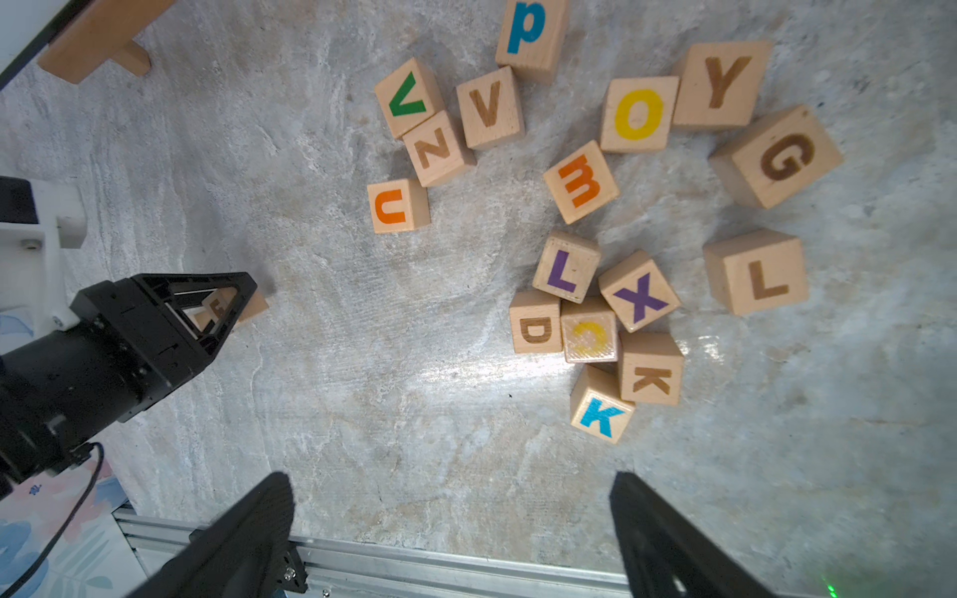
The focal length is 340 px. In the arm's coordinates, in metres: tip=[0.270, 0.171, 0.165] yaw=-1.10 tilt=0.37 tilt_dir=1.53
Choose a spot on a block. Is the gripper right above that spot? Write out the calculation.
Block: pixel (752, 264)
Going straight down, the gripper lands at: (523, 329)
Offset right in the picture ≈ 0.108 m
Offset up in the picture ≈ 0.046 m
Picture right, in the arm's axes = (cos(yaw), sin(yaw)) = (cos(-1.10), sin(-1.10)) = (0.454, -0.891)
Picture up, in the arm's axes = (-sin(yaw), cos(yaw)) = (0.891, 0.454)
Move = offset right × picture right + offset up × picture up = 0.108 × (0.454, -0.891) + 0.046 × (0.891, 0.454) = (0.090, -0.075) m
New position = tip + move = (0.270, 0.171) + (0.090, -0.075) = (0.360, 0.096) m
Length of the move = √(0.090² + (-0.075)²) = 0.117 m
Lined up (within 0.02 m)? 0.117 ≥ 0.02, so no
